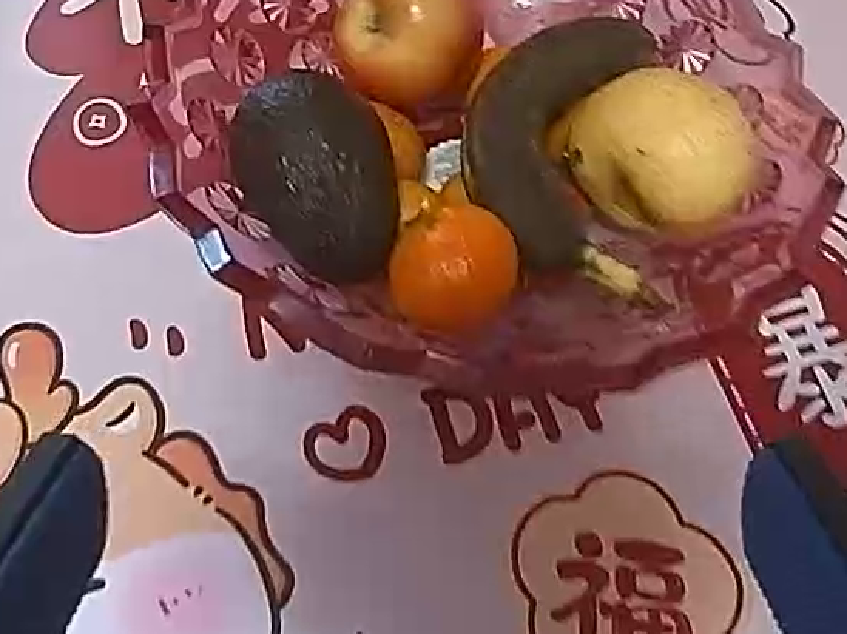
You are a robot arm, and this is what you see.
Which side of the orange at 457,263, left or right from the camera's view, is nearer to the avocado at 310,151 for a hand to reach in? left
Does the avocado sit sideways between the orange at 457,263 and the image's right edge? no
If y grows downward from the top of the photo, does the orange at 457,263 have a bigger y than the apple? yes
